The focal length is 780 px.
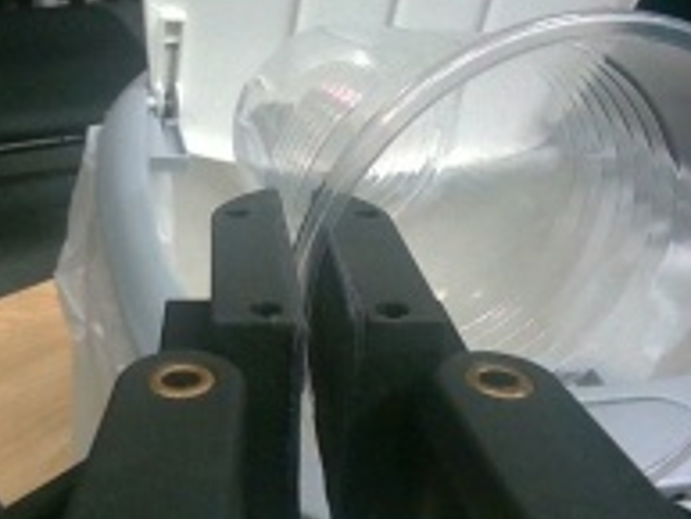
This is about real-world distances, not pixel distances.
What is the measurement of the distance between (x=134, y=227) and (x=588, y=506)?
14.6 cm

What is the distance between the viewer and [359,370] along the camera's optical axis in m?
0.08

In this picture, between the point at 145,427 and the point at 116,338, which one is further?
the point at 116,338

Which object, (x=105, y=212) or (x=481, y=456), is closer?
(x=481, y=456)

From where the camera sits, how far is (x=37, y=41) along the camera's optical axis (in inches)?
43.57

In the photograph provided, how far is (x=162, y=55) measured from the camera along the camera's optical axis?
0.23 m

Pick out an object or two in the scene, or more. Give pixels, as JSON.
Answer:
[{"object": "clear plastic cup", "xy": [538, 209]}]

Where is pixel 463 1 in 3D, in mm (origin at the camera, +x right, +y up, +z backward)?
(37, 84, -258)

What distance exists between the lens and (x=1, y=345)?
458 millimetres

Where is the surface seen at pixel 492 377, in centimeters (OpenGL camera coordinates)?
(1.4, -1.1, -7.8)

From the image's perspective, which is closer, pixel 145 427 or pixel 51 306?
pixel 145 427

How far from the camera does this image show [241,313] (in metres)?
0.08

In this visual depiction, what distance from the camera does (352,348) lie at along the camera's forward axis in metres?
0.08

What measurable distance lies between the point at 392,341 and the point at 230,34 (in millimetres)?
178

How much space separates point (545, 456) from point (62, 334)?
457 mm

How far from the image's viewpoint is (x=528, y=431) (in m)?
0.07

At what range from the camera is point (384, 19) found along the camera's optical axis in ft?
0.83
